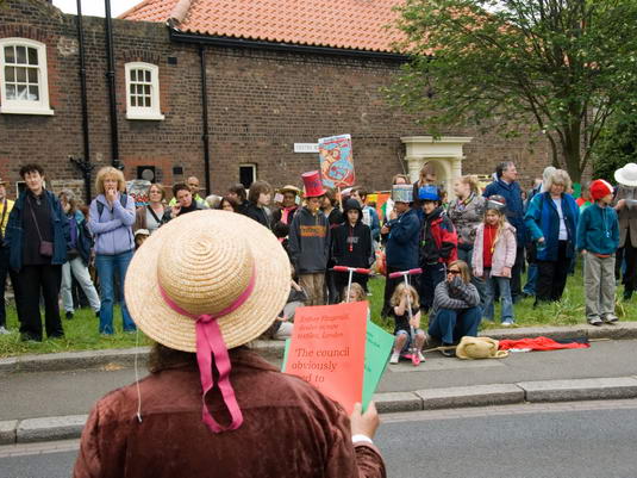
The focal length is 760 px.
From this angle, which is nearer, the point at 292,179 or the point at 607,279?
the point at 607,279

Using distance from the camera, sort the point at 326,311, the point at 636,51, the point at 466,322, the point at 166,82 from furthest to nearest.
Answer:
the point at 166,82 > the point at 636,51 > the point at 466,322 > the point at 326,311

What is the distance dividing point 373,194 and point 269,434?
56.2ft

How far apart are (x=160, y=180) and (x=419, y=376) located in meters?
13.2

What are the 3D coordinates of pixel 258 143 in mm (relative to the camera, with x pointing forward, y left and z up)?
(21092, 1644, 2629)

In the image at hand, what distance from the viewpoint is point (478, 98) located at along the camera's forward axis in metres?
18.0

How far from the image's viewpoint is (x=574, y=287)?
12.7 m

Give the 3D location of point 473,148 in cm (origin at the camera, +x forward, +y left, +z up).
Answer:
(2505, -506, 296)

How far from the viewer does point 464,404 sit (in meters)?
7.17

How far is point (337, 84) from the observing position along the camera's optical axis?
22.2 m

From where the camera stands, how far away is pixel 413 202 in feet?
33.2

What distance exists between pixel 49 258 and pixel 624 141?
960 inches

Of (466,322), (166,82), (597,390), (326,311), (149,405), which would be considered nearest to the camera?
(149,405)

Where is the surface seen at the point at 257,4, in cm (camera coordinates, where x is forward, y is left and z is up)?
(2232, 177, 685)

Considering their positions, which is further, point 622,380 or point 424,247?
point 424,247

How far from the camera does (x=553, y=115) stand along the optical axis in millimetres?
16717

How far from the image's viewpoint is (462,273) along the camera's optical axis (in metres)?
8.69

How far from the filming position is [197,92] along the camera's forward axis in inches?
794

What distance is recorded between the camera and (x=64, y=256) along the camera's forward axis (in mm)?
8678

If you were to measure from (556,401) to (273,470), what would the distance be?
19.8ft

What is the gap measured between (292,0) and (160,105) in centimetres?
631

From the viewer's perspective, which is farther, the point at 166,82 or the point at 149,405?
the point at 166,82

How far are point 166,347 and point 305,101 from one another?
20156 mm
